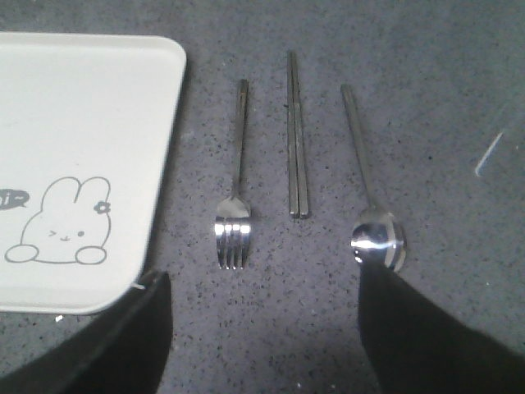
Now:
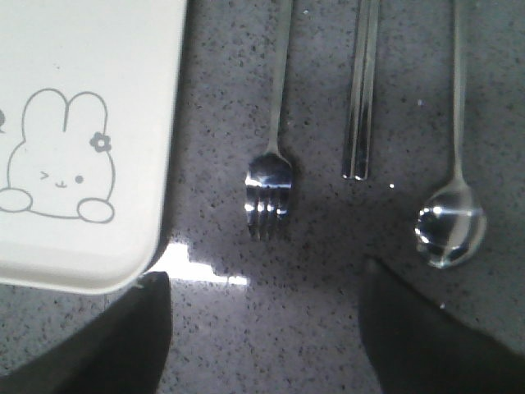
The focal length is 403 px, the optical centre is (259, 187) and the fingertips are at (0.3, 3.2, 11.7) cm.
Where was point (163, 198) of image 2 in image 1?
[148, 240]
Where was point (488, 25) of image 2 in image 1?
[374, 125]
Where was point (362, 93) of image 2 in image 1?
[297, 163]
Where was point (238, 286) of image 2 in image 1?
[210, 307]
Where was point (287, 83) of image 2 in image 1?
[244, 162]
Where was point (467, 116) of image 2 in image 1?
[373, 173]
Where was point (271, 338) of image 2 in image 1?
[242, 351]
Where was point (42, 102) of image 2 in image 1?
[60, 185]
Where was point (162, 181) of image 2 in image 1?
[148, 229]
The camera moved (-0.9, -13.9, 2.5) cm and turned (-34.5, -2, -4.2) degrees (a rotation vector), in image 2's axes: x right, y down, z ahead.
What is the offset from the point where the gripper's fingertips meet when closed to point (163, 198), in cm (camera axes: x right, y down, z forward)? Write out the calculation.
Match in image 1: (148, 240)
Lens distortion: small
With the camera's turn undone = (148, 240) rotated by (34.5, 2, 4.2) degrees = (157, -27)
Disparity in y = -27 − 198 = -225 px
Pixels from centre = -27 − 187 = -214 px
Depth = (focal length × move down − pixels from centre × move ahead) ÷ disparity = (403 × (-13.9) − (-214) × 2.5) ÷ (-225) = (-5601.7 − (-535)) ÷ (-225) = -5066.7 ÷ (-225) = 22.5 cm
Right of the camera = (x − centre x) × depth ÷ focal length = (163 − 259) × 22.5 ÷ 403 = -5.4 cm
Down from the camera = (y − centre y) × depth ÷ focal length = (198 − 187) × 22.5 ÷ 403 = 0.6 cm
From the fingertips = (right, down, depth) − fingertips = (-5.4, 0.6, 22.5) − (0.3, 3.2, 11.7) = (-5.7, -2.6, 10.8) cm
Between the fingers? no
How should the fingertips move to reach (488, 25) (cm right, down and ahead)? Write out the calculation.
Match in image 1: (374, 125)
Lens distortion: small
With the camera's turn undone = (374, 125) rotated by (34.5, 2, 4.2) degrees = (450, -180)
Disparity in y = -180 − 25 = -205 px
Pixels from centre = -180 − 187 = -367 px
Depth = (focal length × move down − pixels from centre × move ahead) ÷ disparity = (403 × (-13.9) − (-367) × 2.5) ÷ (-205) = (-5601.7 − (-917.5)) ÷ (-205) = -4684.2 ÷ (-205) = 22.8 cm
Right of the camera ≈ 12.8 cm
Down from the camera ≈ -9.0 cm
From the fingertips = (right, down, depth) − fingertips = (12.8, -9.0, 22.8) − (0.3, 3.2, 11.7) = (12.5, -12.2, 11.1) cm
Between the fingers? no
